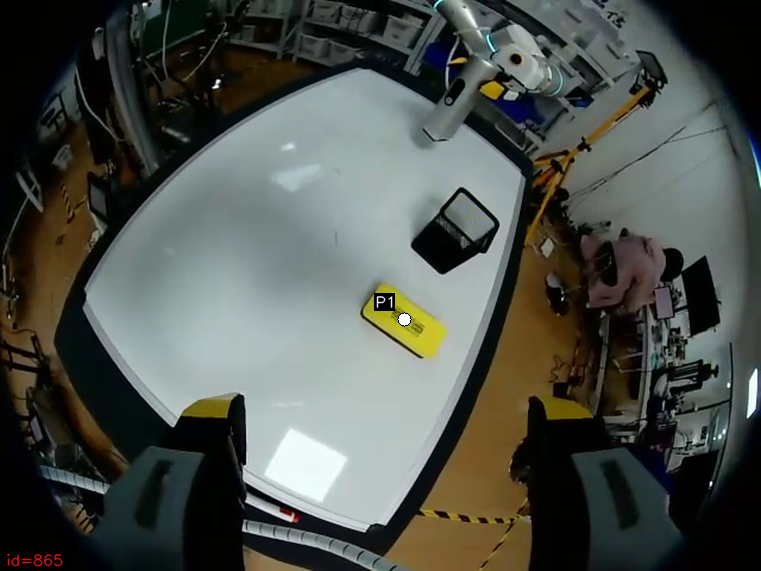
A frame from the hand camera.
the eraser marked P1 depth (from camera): 31.2 cm
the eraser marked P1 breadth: 5.3 cm
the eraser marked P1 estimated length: 11.1 cm
